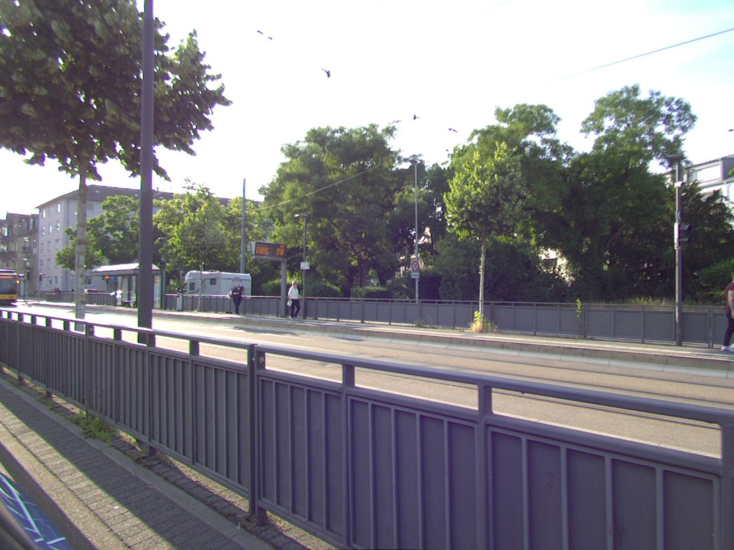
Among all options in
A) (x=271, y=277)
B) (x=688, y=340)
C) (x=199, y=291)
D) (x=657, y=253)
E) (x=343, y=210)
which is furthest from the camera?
(x=271, y=277)

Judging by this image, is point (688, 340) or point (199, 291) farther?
point (199, 291)

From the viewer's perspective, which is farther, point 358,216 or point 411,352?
point 358,216

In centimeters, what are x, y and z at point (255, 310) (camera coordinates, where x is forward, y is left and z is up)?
(2344, 563, -172)

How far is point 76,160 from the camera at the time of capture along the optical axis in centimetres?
623

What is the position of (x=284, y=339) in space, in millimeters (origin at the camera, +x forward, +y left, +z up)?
(15245, 2719, -2075)

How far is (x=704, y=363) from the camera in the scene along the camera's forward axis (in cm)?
836

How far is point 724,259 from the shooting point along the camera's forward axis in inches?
888

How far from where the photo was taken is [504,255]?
79.4 feet

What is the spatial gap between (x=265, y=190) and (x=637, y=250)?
2544cm

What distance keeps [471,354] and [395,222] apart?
24560mm

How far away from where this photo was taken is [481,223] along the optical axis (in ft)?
46.5

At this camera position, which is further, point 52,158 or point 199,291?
point 199,291

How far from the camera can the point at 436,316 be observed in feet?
51.9

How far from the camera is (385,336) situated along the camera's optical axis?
1375 cm

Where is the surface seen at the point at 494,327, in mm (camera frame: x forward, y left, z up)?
(14177, -3981, -1606)

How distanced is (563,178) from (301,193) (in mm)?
15522

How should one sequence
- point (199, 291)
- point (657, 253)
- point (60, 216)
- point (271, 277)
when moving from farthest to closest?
point (60, 216) → point (271, 277) → point (199, 291) → point (657, 253)

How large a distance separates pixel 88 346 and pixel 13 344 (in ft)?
13.4

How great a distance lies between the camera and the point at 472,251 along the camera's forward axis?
23.9 m

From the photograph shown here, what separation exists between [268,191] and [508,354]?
86.6ft

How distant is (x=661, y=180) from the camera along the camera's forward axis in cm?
2019

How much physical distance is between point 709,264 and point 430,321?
15759mm
